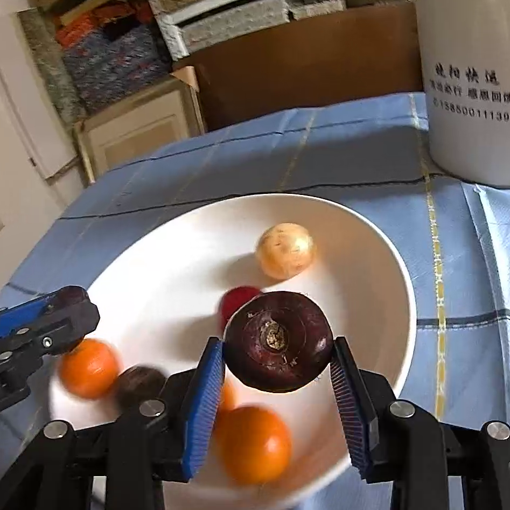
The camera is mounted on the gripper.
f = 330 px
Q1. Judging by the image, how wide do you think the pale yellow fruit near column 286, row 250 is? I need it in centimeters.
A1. 4

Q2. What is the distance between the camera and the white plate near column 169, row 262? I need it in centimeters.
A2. 29

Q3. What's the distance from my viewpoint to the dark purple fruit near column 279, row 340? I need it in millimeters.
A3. 121

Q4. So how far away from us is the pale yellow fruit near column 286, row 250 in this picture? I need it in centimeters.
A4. 23

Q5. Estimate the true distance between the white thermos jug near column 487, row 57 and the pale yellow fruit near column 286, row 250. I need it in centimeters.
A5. 23

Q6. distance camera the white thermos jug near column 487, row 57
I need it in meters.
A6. 0.19

